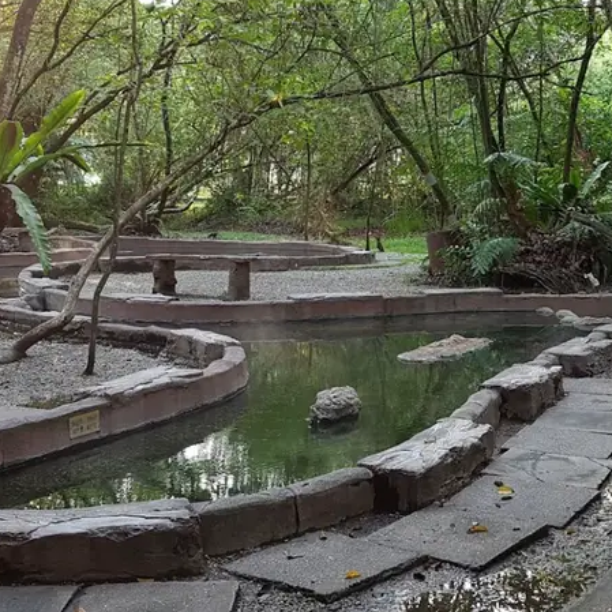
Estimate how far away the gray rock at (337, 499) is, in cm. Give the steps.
Edge pixels: (296, 509), (373, 485)
Physical size ~ 33.2 cm
Size in pixels = sqrt((373 - 296)**2 + (509 - 485)**2) = 81 px
Focal length ~ 920 px
Distance from the camera = focal length * physical size / size in pixels = 920 * 33.2 / 81 = 377.1 cm
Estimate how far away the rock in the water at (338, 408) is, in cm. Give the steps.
Edge pixels: (310, 406), (361, 406)
Physical size ~ 32.3 cm
Size in pixels = 361 - 310 = 51 px
Distance from the camera = focal length * physical size / size in pixels = 920 * 32.3 / 51 = 582.7 cm
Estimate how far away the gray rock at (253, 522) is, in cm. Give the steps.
Edge pixels: (199, 532), (296, 510)
Physical size ~ 37.5 cm
Size in pixels = sqrt((296 - 199)**2 + (532 - 510)**2) = 99 px
Distance from the camera = focal length * physical size / size in pixels = 920 * 37.5 / 99 = 348.5 cm
